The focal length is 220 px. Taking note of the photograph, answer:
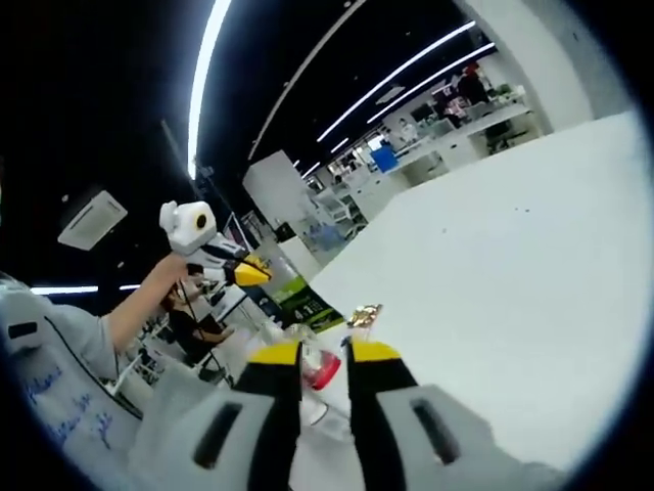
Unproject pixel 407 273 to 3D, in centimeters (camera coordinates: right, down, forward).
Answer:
(17.8, 6.5, 44.5)

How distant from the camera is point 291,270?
297 millimetres

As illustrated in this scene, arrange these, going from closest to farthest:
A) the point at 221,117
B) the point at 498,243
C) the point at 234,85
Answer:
the point at 498,243 < the point at 234,85 < the point at 221,117

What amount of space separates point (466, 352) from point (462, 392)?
56 mm

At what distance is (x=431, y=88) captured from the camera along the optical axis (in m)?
3.609

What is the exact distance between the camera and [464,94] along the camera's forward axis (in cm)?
259.0

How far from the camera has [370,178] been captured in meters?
3.000

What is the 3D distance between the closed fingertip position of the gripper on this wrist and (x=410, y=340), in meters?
0.211

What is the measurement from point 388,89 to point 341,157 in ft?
7.565

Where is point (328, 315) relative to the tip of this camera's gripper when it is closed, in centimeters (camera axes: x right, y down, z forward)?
(-0.8, 5.4, 19.0)

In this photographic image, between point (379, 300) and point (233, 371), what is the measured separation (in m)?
0.460

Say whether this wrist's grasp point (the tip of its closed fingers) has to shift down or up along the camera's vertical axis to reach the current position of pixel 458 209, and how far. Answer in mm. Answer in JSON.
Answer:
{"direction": "up", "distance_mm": 156}

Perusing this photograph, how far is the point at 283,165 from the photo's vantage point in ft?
15.820

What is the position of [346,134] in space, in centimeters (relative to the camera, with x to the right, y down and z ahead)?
(56.9, -299.7, 533.8)

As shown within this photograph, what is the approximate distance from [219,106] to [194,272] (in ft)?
10.065

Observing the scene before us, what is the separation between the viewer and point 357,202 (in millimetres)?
3211

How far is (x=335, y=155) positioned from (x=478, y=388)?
5.929m

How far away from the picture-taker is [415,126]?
435.4 centimetres

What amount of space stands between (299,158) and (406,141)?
285.9 cm

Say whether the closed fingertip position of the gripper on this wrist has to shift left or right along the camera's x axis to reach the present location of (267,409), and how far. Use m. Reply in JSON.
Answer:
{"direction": "left", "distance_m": 0.029}

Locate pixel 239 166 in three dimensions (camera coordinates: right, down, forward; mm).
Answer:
(-1982, -1783, 4426)

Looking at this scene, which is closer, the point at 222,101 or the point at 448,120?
the point at 222,101

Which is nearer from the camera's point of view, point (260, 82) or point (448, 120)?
point (260, 82)

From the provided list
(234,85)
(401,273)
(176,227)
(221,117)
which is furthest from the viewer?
(221,117)

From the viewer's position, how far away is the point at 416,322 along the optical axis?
0.997 feet

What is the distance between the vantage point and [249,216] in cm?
494.1
